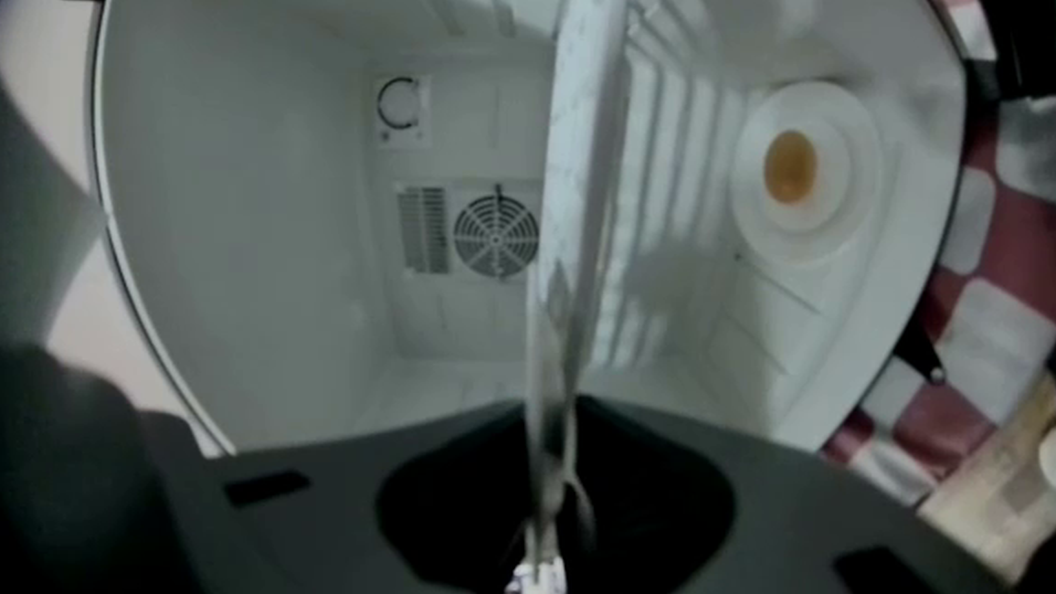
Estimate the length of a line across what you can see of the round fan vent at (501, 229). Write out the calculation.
Actual size ≈ 8.0 cm
Endpoints: (467, 264), (525, 206)
Size in the image = √((525 - 467)² + (264 - 206)²) = 82 px
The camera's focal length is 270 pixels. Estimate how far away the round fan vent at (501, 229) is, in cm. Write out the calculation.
Depth = focal length × actual size / size in the image = 270 × 8.0 / 82 = 26.3 cm
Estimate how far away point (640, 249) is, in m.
0.29
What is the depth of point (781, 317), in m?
0.20
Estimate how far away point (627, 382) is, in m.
0.32
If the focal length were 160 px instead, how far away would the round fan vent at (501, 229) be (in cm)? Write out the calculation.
Depth = focal length × actual size / size in the image = 160 × 8.0 / 82 = 15.6 cm
